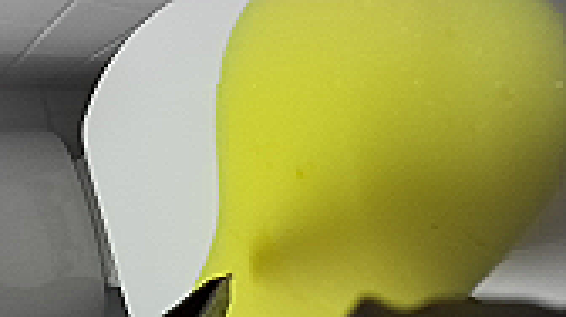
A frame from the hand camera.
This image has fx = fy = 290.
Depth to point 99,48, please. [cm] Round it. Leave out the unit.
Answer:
41
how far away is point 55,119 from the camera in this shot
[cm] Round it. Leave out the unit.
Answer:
55
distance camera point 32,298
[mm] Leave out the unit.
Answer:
333
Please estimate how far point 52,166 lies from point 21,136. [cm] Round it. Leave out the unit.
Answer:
6
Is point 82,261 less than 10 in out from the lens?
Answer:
No
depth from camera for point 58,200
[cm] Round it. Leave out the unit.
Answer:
36
